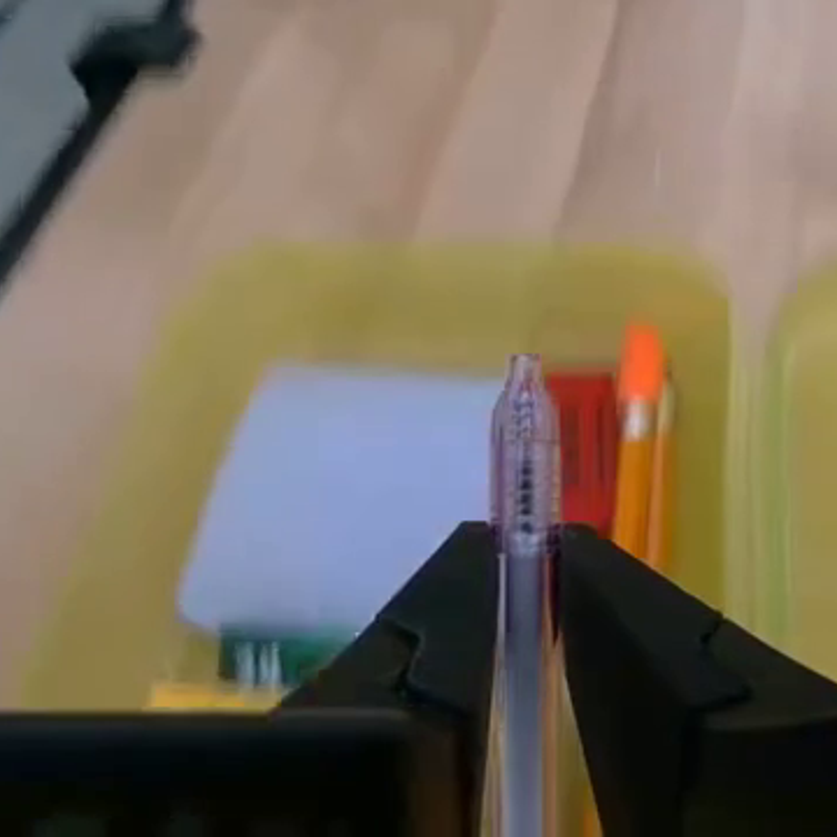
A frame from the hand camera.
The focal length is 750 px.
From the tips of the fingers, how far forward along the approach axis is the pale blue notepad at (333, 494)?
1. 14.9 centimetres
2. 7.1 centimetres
2

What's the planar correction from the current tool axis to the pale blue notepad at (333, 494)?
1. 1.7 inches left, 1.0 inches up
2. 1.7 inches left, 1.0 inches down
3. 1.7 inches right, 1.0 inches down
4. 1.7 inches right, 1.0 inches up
2

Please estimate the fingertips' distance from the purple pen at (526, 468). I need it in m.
0.012 metres

